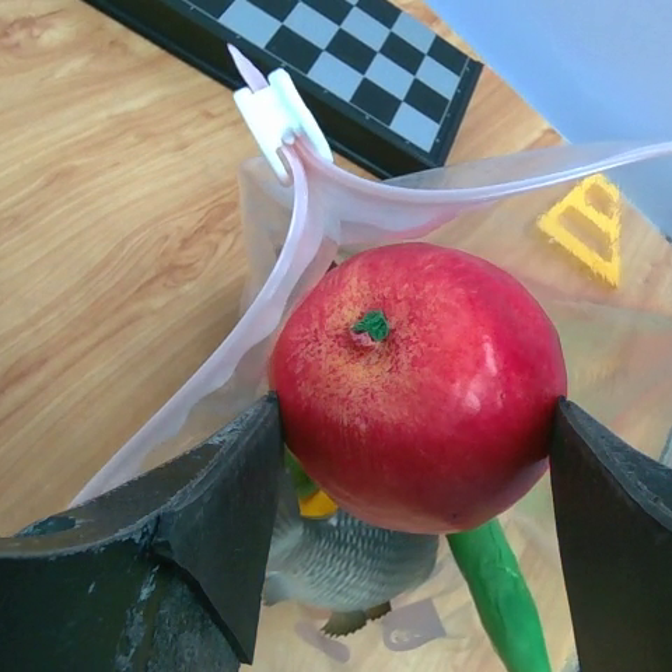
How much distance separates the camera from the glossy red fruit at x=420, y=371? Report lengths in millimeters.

It's 129mm away.

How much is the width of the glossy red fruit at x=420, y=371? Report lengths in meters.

That'd be about 0.070m.

